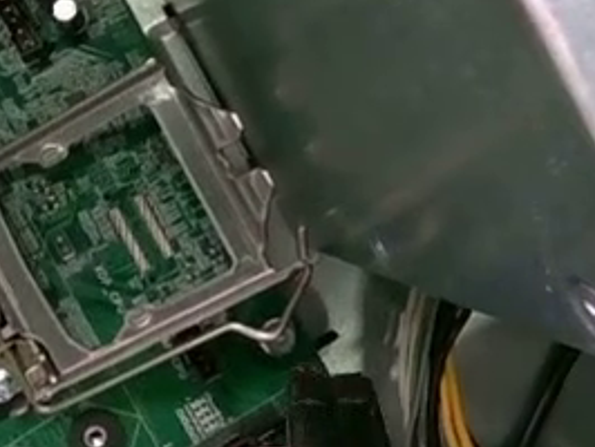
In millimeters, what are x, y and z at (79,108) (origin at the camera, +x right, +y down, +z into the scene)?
(-46, -25, 187)

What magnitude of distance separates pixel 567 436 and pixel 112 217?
122mm

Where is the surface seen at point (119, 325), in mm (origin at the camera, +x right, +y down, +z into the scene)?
(-38, 21, 191)

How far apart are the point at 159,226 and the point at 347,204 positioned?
2.58 inches

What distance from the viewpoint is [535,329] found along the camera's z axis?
0.087 metres

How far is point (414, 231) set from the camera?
0.358 feet

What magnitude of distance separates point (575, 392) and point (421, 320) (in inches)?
2.23

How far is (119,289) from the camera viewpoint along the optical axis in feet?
0.626

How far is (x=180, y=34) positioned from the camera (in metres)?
0.197

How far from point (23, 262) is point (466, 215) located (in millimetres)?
121

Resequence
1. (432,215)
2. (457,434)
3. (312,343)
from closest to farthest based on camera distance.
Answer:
(432,215) < (457,434) < (312,343)

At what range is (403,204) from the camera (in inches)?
4.22

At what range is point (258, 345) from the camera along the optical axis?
0.196 metres

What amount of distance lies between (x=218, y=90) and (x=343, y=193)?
71 millimetres

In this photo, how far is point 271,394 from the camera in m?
0.197

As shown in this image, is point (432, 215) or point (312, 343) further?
point (312, 343)

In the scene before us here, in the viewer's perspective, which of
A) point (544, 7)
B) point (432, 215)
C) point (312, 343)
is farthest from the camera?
point (312, 343)

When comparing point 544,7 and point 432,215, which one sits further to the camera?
point 432,215

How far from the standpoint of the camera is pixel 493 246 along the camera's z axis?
0.086m

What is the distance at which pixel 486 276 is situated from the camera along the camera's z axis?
92mm

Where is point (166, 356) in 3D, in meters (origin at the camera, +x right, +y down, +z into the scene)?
(-0.028, 0.028, 0.193)

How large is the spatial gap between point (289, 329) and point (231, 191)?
33 millimetres

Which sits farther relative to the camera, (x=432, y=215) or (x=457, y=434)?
(x=457, y=434)
